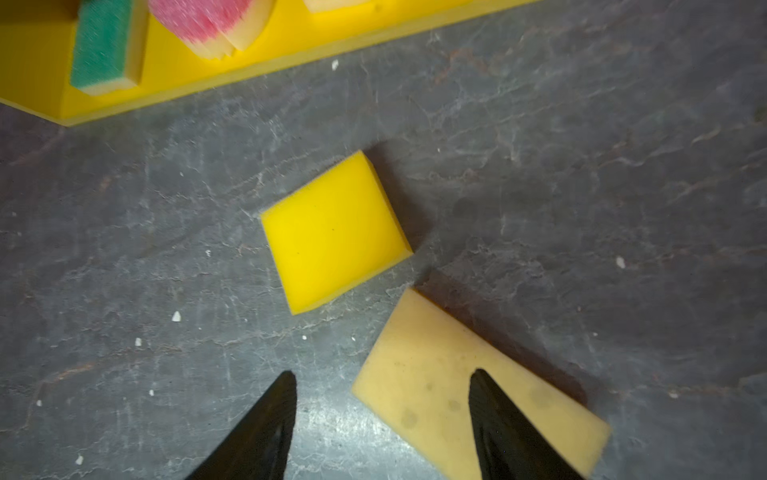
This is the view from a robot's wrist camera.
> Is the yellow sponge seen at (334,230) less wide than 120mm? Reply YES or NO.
YES
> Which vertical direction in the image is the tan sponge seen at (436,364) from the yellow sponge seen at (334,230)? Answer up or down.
down
